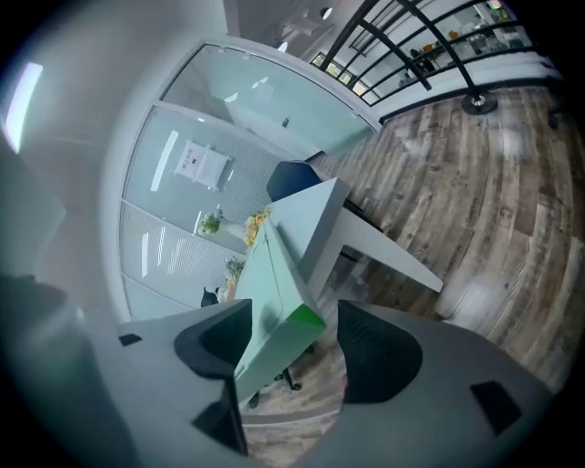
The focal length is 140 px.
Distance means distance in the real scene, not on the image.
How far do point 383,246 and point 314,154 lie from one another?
10.994 ft

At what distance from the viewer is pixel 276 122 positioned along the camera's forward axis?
185.4 cm

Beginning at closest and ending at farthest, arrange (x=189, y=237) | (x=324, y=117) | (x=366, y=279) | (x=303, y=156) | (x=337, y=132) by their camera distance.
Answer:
(x=366, y=279) < (x=189, y=237) < (x=324, y=117) < (x=337, y=132) < (x=303, y=156)

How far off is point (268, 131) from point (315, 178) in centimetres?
198.0

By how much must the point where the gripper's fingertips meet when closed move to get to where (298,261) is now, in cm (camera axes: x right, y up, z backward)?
(1.7, 1.7, -6.8)

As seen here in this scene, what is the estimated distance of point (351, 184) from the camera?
1.447 metres

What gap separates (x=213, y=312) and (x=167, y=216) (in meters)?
1.687

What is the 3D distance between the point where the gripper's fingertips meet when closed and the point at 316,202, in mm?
143

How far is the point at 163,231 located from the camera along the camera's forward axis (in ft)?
3.935

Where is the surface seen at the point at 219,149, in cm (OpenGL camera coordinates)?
(-66.3, 79.2, -109.9)

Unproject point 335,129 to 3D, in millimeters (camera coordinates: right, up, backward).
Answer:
(600, 1407, -1558)

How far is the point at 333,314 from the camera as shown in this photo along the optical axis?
98.0cm

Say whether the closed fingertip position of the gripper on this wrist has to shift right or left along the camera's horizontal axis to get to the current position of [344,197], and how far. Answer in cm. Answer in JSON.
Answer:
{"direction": "right", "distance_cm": 7.8}

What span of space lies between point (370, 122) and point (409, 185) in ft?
3.430

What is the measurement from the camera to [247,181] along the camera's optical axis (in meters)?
1.246

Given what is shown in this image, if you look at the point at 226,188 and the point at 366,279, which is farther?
the point at 226,188

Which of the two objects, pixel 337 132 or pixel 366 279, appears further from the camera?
pixel 337 132

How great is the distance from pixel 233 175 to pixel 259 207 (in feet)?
1.324

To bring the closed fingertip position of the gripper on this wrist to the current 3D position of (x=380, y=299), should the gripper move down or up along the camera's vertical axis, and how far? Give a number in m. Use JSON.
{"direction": "down", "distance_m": 0.349}

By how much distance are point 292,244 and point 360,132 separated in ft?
6.522

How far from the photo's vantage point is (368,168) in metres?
1.248

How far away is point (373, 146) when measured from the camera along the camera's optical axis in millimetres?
1278

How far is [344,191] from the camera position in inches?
6.78

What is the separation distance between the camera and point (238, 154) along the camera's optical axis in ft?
3.782

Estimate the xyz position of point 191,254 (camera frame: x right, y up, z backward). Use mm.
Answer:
(-1102, -234, -1342)

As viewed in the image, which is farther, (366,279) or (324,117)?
(324,117)

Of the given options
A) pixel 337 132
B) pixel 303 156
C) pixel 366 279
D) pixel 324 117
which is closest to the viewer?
pixel 366 279
